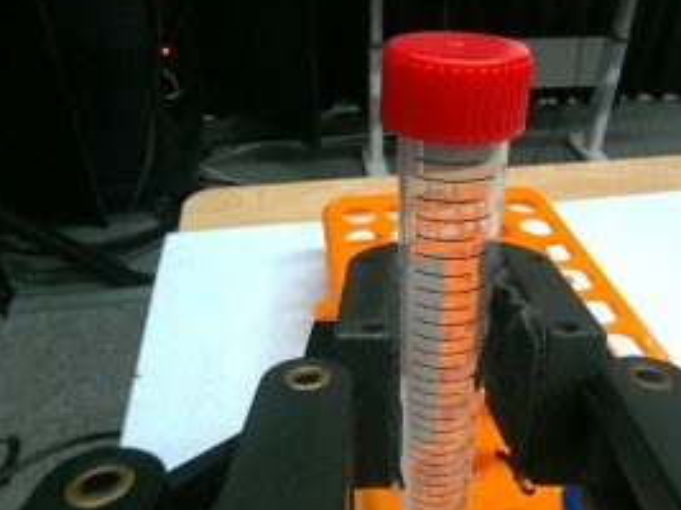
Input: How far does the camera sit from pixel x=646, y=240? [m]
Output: Maybe 0.348 meters.
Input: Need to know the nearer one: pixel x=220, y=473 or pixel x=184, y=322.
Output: Going with pixel x=220, y=473.
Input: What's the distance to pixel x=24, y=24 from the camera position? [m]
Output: That's 1.128 meters.
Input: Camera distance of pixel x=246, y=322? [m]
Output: 0.298 meters, roughly.
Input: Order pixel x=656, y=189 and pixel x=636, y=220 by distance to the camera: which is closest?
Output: That's pixel x=636, y=220.
